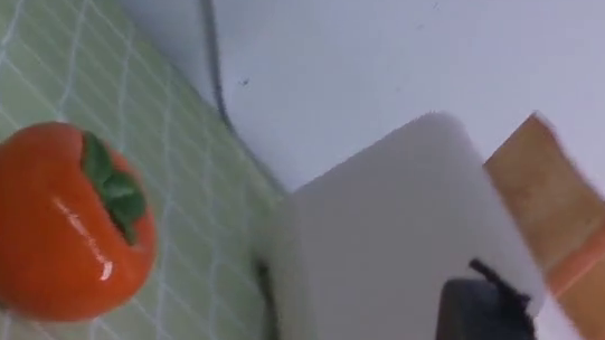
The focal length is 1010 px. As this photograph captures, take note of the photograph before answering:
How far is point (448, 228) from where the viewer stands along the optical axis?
1.998ft

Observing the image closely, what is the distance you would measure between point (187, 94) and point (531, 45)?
0.871 feet

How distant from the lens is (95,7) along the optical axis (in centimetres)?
72.5

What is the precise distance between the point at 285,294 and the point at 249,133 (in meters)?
0.178

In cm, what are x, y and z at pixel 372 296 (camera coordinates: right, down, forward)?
(4.1, 7.5, 61.3)

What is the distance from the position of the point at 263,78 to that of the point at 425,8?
0.442 ft

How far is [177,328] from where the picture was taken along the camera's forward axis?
53.8cm

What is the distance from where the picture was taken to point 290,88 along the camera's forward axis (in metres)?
0.792

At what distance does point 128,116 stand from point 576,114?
35.9 centimetres

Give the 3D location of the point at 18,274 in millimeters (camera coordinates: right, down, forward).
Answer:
(-104, 39, 368)

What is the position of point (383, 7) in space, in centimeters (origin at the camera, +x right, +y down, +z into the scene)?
(6.0, -12.2, 76.0)

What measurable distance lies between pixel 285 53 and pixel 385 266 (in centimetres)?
22.3

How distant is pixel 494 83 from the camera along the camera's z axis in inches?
31.22

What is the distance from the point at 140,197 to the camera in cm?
41.7

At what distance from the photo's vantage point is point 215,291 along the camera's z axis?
0.610 metres

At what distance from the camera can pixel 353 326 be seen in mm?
605

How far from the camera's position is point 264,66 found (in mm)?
783
